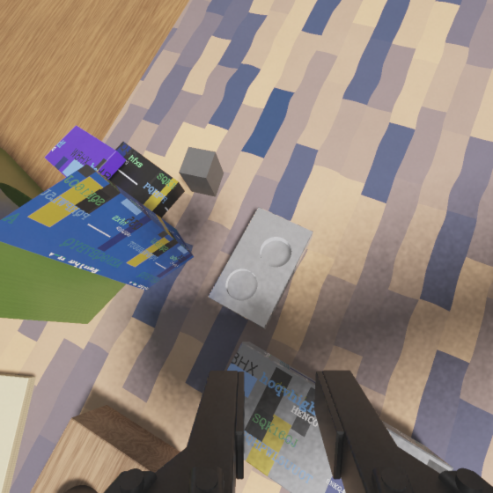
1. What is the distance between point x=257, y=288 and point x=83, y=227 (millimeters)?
127
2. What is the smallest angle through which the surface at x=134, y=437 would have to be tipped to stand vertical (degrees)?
0
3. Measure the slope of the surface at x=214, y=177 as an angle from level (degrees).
90
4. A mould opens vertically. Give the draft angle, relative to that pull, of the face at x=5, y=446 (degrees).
90
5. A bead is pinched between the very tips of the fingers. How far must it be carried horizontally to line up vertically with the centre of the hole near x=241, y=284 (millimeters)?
63
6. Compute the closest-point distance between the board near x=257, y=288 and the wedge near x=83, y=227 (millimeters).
32
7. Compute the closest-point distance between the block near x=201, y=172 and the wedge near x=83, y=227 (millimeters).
38
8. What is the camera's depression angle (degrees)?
72
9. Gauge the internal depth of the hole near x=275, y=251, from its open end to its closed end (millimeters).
10
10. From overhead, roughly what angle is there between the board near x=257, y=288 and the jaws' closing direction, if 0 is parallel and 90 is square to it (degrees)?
61
